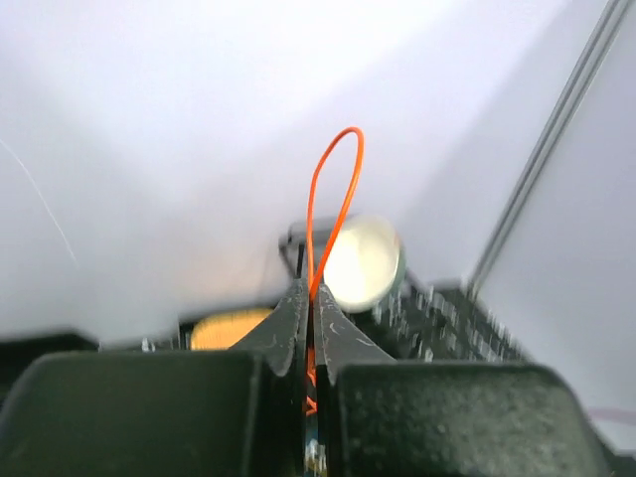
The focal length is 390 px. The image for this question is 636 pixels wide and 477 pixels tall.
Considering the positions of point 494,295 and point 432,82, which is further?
point 494,295

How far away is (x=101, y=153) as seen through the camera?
553 millimetres

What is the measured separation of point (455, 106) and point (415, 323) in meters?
0.52

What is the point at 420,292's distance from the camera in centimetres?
105.9

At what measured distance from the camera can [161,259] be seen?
701 millimetres

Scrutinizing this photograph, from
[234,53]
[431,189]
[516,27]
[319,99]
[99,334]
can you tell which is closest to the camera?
[234,53]

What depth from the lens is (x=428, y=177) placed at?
82.0cm

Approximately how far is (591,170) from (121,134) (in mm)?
883

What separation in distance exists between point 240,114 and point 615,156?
721 millimetres

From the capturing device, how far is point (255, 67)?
557 millimetres

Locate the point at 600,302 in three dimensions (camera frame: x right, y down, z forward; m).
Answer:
(0.592, 0.127, 0.806)

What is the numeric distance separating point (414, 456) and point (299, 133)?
0.65 meters

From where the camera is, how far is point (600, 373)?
817 millimetres

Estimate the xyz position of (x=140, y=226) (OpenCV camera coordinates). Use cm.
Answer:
(-29.9, -2.7, 64.6)

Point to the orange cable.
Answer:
(336, 189)

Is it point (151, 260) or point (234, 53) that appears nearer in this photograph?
point (234, 53)

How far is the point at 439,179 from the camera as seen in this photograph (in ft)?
2.74

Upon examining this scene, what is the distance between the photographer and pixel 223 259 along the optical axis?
0.75 meters
